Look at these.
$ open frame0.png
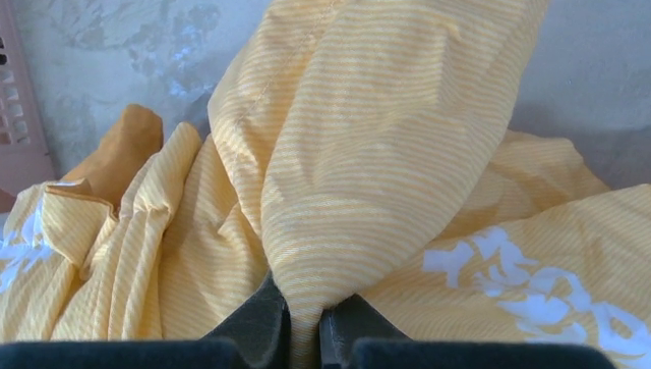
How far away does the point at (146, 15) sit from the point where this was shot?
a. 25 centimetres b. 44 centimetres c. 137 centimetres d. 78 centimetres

b. 44 centimetres

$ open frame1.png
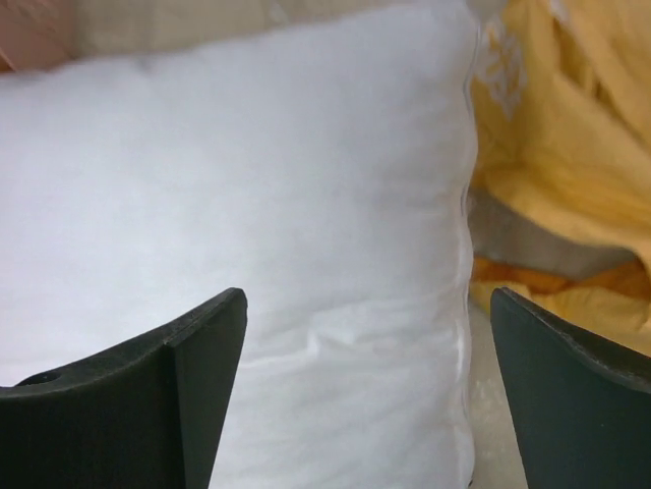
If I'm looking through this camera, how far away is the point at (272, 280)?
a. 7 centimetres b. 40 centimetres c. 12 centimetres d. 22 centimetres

d. 22 centimetres

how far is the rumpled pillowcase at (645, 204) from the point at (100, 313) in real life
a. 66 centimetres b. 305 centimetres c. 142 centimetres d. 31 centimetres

d. 31 centimetres

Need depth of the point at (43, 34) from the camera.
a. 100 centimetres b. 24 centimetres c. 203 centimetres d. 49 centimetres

d. 49 centimetres

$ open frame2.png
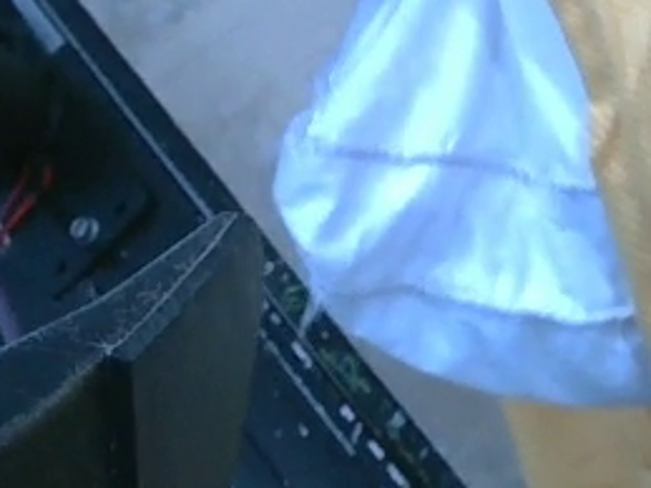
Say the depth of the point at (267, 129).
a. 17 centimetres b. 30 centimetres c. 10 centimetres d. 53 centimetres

d. 53 centimetres

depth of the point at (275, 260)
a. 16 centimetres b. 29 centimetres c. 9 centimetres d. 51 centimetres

d. 51 centimetres

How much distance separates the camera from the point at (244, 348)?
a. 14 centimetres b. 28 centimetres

a. 14 centimetres

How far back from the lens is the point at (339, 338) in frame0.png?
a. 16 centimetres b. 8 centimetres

b. 8 centimetres

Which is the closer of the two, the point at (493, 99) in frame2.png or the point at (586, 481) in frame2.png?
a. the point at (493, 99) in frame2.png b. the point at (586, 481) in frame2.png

a. the point at (493, 99) in frame2.png

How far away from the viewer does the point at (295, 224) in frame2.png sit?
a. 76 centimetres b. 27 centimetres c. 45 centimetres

b. 27 centimetres

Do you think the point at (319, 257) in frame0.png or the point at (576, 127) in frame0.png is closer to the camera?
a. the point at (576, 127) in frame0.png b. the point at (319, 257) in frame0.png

b. the point at (319, 257) in frame0.png

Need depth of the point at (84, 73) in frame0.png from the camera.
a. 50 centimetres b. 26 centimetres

a. 50 centimetres

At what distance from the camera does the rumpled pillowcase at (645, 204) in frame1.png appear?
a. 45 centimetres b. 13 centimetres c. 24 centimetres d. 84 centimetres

c. 24 centimetres

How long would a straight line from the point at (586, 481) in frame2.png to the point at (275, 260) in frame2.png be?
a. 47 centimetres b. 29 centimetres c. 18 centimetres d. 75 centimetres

c. 18 centimetres

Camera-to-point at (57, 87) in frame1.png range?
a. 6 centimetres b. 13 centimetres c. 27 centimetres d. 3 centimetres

c. 27 centimetres

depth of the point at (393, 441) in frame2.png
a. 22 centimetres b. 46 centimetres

b. 46 centimetres

